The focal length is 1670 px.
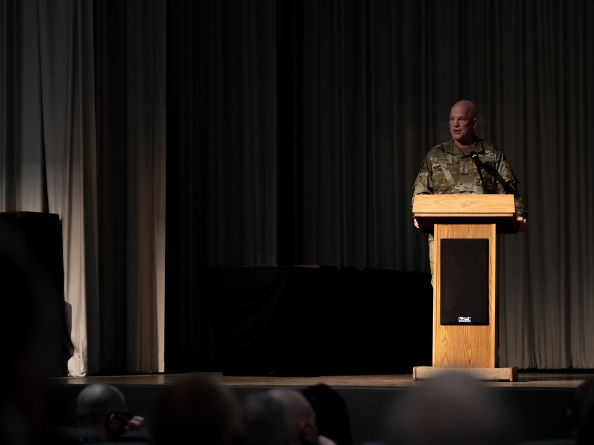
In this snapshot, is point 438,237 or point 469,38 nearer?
point 438,237

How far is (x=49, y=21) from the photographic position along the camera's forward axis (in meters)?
12.5

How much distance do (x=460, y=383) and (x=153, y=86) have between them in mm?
11451

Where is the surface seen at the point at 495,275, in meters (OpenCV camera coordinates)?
(1.06, 0.28, 8.97)

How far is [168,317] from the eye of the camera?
1400 centimetres

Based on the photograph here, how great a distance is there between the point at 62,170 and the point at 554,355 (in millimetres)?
4539

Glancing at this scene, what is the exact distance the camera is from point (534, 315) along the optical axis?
14.3 m

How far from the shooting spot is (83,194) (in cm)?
1232

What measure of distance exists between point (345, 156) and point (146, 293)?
3240 mm

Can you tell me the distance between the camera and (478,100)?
1493 cm

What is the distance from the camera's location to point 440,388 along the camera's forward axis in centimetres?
186

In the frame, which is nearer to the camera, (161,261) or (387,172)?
(161,261)

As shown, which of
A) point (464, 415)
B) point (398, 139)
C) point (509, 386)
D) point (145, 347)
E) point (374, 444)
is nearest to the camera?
point (464, 415)

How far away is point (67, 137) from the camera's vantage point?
12270mm

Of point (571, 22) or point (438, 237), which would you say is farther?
point (571, 22)

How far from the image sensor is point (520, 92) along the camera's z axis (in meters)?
14.6

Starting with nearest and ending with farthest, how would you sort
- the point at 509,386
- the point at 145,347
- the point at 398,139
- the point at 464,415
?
the point at 464,415
the point at 509,386
the point at 145,347
the point at 398,139

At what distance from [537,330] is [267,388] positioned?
6.16m

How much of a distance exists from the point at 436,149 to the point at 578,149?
14.2 feet

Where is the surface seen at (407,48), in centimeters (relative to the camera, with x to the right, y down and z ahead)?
(101, -160, 1532)

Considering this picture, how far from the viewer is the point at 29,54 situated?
1264 cm

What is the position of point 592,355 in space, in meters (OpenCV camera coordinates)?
(2.45, 1.10, 13.87)

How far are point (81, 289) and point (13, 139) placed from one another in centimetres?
141
